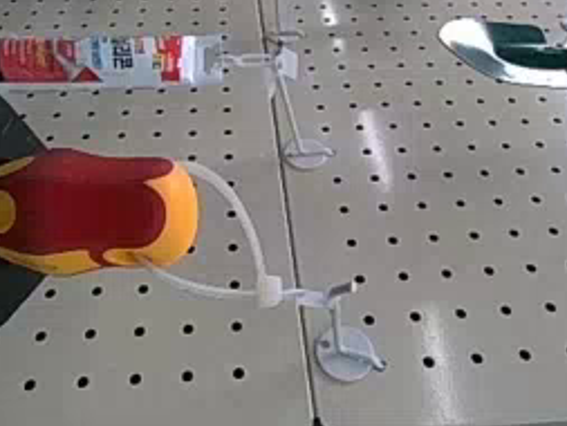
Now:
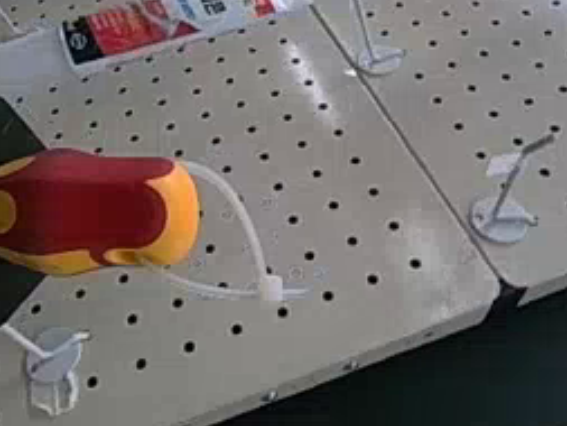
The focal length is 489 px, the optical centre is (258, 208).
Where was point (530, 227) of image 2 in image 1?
[372, 371]
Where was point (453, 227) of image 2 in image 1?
[297, 347]
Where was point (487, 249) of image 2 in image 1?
[317, 382]
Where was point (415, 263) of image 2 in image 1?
[239, 372]
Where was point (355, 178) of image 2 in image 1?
[223, 265]
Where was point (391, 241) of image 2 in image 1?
[227, 341]
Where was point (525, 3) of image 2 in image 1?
[475, 137]
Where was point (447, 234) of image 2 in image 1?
[286, 352]
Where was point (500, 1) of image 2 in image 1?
[452, 128]
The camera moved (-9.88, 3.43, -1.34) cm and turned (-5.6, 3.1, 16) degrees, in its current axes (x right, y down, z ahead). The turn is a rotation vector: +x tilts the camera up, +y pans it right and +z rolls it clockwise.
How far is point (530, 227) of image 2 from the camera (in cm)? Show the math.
Same point in image 1: (372, 371)
Lens distortion: small
Without the rotation = (372, 371) rotated by (5.6, -3.1, -16) degrees = (375, 286)
Disparity in x = 375 - 530 = -155 px
Pixels from centre = 375 - 258 = 117 px
Depth = (focal length · move right - pixels from centre · move ahead) / disparity = (489 · (-9.88) - 117 · (-1.34)) / (-155) = (-4831.32 - (-156.78)) / (-155) = -4674.54 / (-155) = 30.2 cm
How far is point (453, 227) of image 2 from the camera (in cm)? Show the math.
Same point in image 1: (297, 347)
Lens distortion: small
Without the rotation = (297, 347) rotated by (5.6, -3.1, -16) degrees = (300, 285)
Disparity in x = 300 - 453 = -153 px
Pixels from centre = 300 - 258 = 42 px
Depth = (focal length · move right - pixels from centre · move ahead) / disparity = (489 · (-9.88) - 42 · (-1.34)) / (-153) = (-4831.32 - (-56.28)) / (-153) = -4775.04 / (-153) = 31.2 cm
